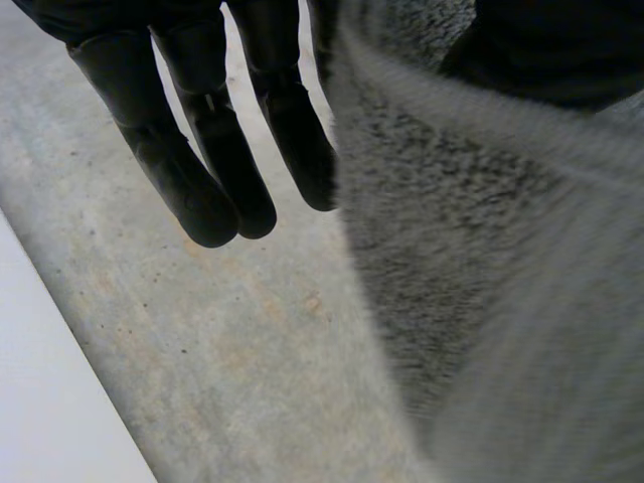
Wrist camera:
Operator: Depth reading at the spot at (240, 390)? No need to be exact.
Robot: 561 millimeters
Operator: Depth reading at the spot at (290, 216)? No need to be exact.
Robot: 606 millimeters
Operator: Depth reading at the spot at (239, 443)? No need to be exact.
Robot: 547 millimeters
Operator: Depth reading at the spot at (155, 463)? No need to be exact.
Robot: 550 millimeters
